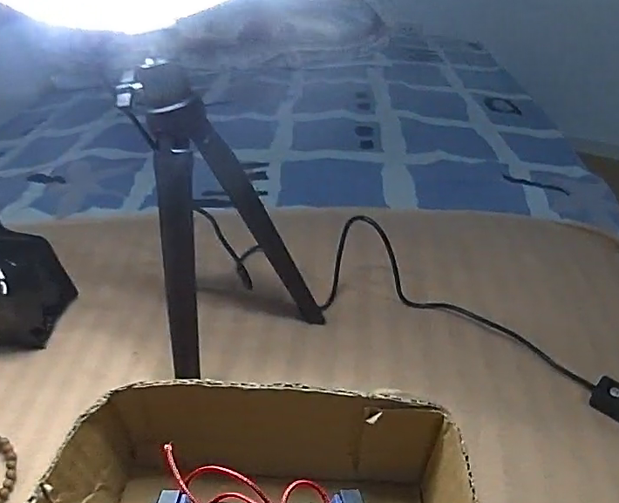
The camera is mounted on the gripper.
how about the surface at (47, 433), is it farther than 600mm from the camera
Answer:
no
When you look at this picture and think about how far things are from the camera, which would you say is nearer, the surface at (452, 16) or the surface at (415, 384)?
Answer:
the surface at (415, 384)
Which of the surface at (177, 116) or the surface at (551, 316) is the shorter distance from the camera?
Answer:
the surface at (177, 116)
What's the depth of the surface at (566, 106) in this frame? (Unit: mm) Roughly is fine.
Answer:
around 1466mm
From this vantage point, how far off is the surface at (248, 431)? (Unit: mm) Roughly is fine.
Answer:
around 242mm
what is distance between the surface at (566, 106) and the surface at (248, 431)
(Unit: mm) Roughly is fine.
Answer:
around 1566mm
